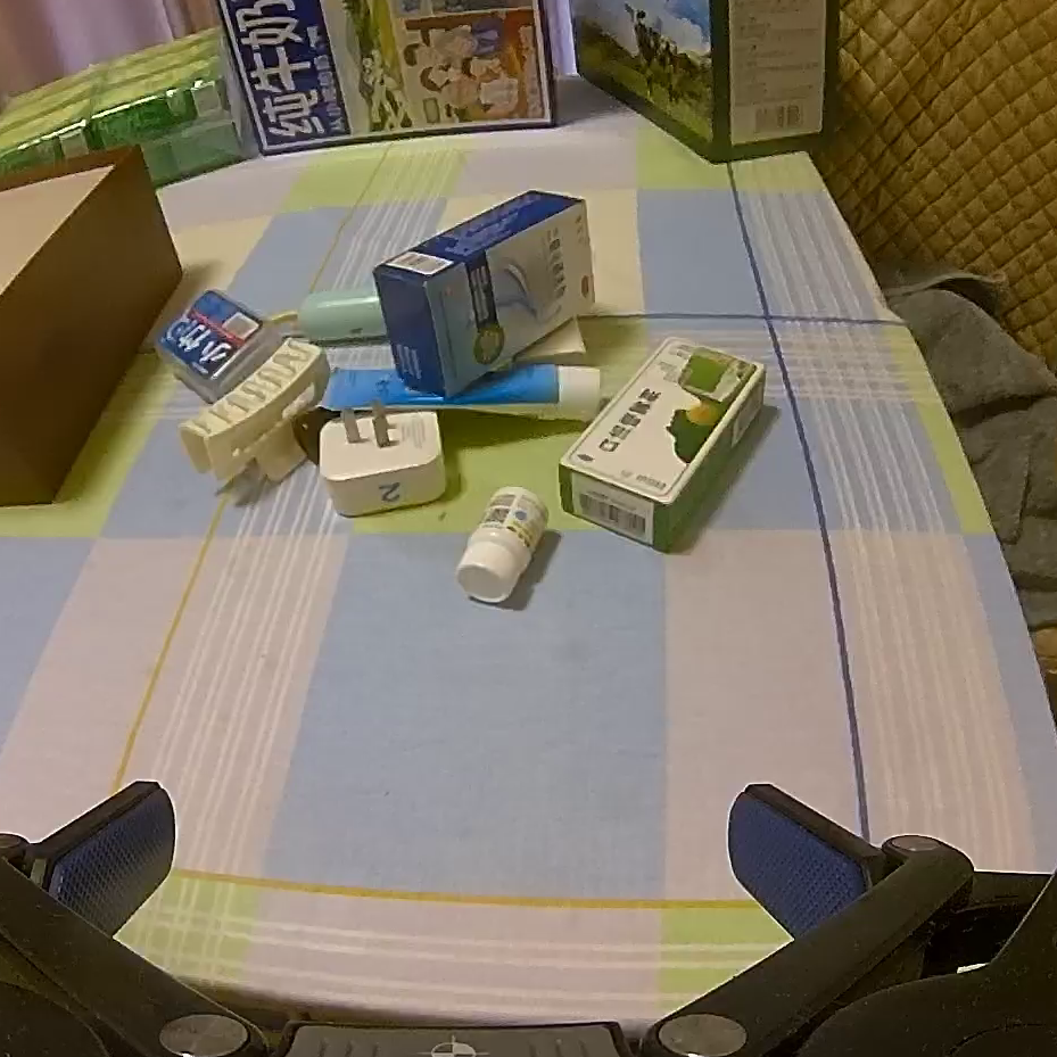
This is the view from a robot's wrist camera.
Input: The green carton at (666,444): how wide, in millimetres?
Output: 68 mm
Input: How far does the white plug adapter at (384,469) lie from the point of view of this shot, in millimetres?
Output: 400 mm
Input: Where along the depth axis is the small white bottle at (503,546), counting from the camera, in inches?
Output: 14.2 in
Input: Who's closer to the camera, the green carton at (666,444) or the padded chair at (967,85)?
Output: The green carton
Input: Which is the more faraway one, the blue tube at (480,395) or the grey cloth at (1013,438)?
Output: The grey cloth
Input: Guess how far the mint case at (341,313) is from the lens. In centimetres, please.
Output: 50.4 cm
